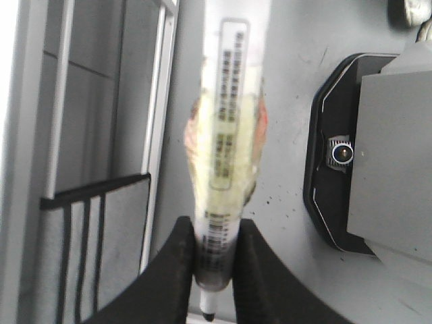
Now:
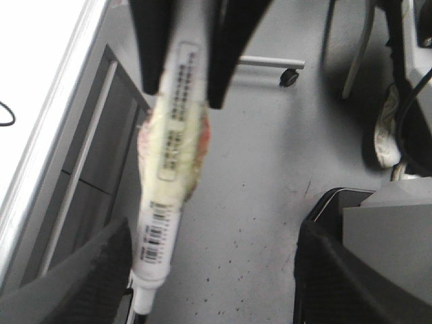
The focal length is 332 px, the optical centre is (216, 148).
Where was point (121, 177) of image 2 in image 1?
[120, 59]
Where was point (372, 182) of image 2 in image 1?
[396, 44]
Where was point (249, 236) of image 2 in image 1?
hidden
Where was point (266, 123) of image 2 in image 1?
out of view
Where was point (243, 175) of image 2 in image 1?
hidden
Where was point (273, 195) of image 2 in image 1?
[285, 68]
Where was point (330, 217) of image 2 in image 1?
[346, 86]
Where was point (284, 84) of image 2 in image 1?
out of view
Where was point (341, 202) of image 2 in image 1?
[360, 70]
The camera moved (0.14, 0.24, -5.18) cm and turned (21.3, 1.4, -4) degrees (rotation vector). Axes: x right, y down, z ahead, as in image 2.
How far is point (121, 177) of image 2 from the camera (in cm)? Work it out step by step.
In image 1: (120, 59)
Lens distortion: small
Corrected for the turn = (120, 59) rotated by (-21.3, -1.4, 4) degrees = (116, 178)
Disparity in x = 116 - 121 = -5 px, too small to triangulate
Depth by eye ≈ 108.8 cm
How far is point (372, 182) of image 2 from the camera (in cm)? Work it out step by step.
In image 1: (396, 44)
Lens distortion: small
Corrected for the turn = (396, 44) rotated by (-21.3, -1.4, 4) degrees = (381, 183)
Disparity in x = 381 - 372 = 9 px, too small to triangulate
Depth by eye ≈ 105.1 cm
